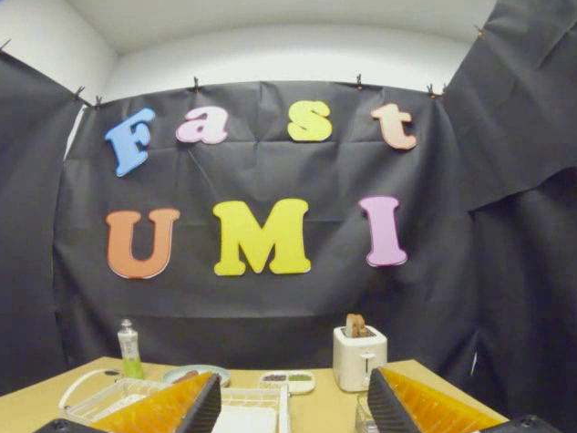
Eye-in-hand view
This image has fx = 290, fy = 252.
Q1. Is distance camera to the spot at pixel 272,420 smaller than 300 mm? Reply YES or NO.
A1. NO.

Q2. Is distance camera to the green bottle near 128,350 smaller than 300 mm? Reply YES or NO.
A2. NO.

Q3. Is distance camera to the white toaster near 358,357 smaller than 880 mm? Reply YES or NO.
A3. YES.

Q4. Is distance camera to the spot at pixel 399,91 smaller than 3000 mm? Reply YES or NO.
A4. YES.

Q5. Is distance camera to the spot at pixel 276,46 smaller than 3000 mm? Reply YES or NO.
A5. YES.

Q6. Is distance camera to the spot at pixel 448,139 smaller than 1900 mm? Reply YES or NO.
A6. YES.

